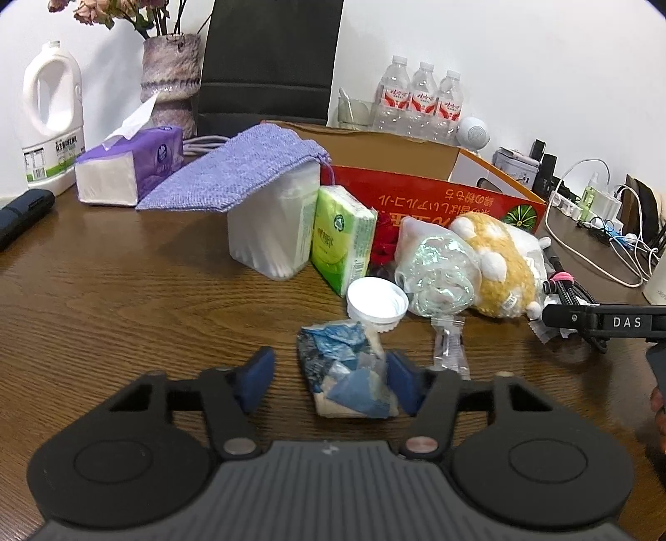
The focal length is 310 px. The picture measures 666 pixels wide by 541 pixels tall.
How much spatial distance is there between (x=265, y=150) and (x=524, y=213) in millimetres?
270

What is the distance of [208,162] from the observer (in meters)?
0.195

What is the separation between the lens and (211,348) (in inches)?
6.57

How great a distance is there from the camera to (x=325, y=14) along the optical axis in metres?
0.408

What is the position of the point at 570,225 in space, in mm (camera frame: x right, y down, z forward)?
(486, -108, 488)

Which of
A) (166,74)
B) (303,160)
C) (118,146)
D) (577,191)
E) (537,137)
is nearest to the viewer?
(303,160)

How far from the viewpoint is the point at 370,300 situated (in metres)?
0.195

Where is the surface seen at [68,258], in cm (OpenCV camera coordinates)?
(-24.0, -1.9, 20.8)

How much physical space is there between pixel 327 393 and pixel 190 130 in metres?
0.623

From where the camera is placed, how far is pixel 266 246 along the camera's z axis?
210 mm

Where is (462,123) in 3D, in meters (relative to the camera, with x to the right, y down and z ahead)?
(0.293, -0.347, 0.589)

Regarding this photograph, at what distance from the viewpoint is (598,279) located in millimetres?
315

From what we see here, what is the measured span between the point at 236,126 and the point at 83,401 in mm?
534

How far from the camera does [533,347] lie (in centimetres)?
19.9

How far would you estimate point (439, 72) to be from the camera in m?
0.556

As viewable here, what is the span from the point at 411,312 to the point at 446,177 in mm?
366

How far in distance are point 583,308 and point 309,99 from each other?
1.749 ft

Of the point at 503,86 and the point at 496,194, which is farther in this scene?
the point at 503,86

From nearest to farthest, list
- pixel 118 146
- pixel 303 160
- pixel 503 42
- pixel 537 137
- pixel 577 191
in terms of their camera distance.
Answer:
pixel 303 160 < pixel 118 146 < pixel 503 42 < pixel 537 137 < pixel 577 191

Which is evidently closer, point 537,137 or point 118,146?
point 118,146

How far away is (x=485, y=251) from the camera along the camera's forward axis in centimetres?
20.4

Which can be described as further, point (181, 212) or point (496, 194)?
point (181, 212)

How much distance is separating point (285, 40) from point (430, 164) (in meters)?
0.345
